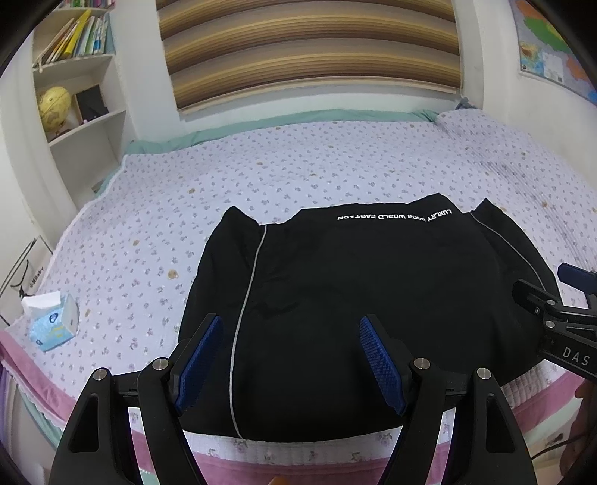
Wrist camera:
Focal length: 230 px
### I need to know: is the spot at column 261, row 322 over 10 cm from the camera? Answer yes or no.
Yes.

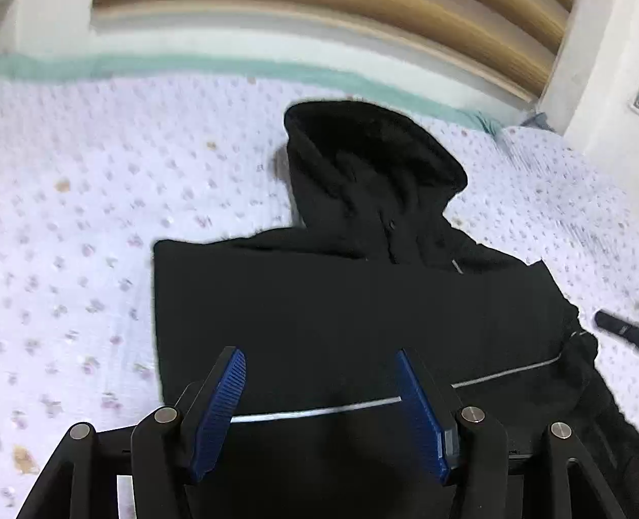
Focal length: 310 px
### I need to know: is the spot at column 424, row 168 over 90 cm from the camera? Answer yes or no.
No.

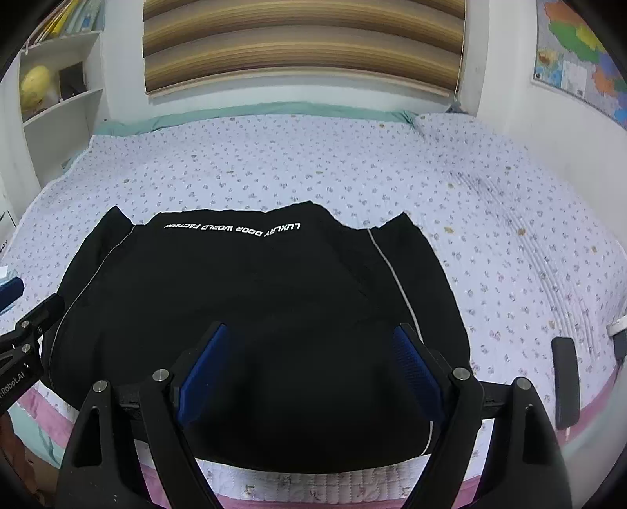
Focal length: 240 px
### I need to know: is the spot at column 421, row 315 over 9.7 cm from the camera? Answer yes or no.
Yes.

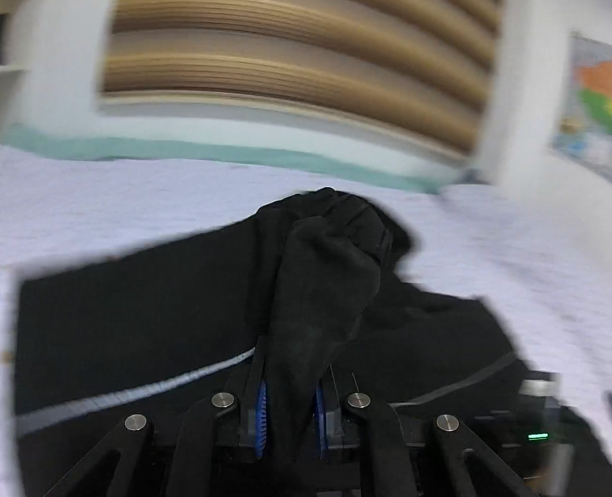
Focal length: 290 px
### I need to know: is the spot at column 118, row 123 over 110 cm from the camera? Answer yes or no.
No.

